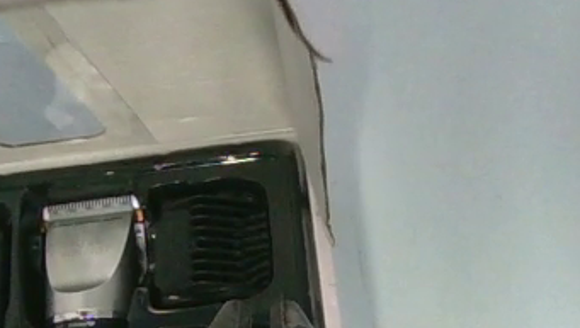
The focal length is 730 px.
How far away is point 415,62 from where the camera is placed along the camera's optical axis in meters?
0.38

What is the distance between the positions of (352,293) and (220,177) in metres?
0.08

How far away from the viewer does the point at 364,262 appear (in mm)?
332

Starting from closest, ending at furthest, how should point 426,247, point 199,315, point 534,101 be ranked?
point 199,315 < point 426,247 < point 534,101

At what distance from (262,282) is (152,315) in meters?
0.04

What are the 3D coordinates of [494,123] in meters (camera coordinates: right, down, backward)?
(0.097, -0.019, -0.358)

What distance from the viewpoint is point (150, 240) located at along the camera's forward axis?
0.30 meters

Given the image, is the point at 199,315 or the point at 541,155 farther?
the point at 541,155

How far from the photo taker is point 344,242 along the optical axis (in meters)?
0.34

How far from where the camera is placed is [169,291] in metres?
0.28

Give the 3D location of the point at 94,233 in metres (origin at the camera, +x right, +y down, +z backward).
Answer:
(-0.082, 0.029, -0.300)

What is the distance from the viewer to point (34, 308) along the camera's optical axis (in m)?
0.29

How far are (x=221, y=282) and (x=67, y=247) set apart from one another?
0.07m

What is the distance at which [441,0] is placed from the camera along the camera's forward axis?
1.286 feet

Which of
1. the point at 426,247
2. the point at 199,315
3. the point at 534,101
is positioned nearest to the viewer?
the point at 199,315

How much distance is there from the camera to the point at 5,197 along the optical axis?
11.90 inches

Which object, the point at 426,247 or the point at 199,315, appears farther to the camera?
the point at 426,247

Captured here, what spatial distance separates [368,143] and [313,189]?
2.91 inches

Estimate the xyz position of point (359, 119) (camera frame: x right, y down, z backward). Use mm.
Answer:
(34, -21, -365)

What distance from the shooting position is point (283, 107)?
264 mm

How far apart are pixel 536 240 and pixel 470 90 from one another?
8.2 cm

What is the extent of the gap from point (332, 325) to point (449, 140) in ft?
0.40
